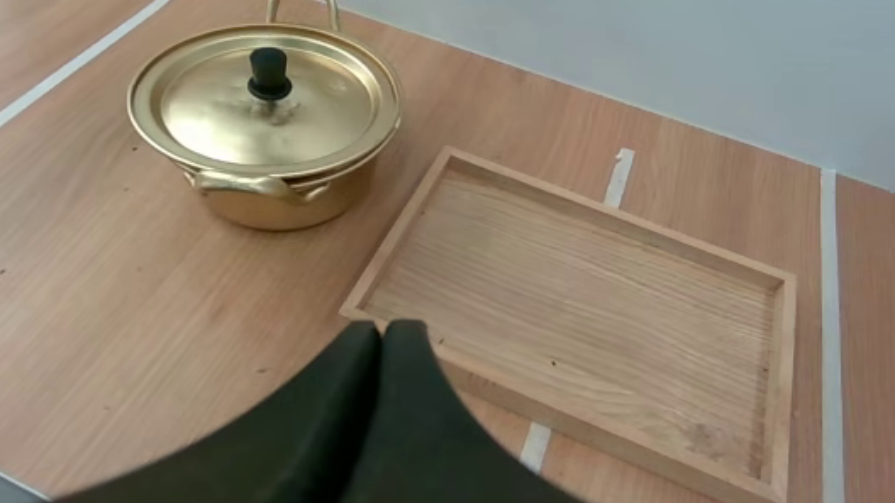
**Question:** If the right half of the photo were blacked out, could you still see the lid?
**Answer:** yes

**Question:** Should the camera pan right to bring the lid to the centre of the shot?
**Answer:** no

